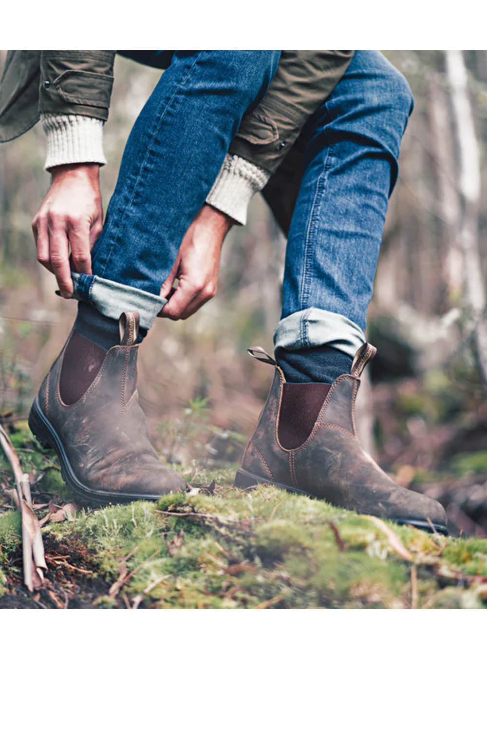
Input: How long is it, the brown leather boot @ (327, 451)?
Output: 13.2 inches.
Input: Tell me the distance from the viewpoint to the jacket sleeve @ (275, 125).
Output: 42.8 inches.
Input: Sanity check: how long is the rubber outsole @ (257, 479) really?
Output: 11.2 inches.
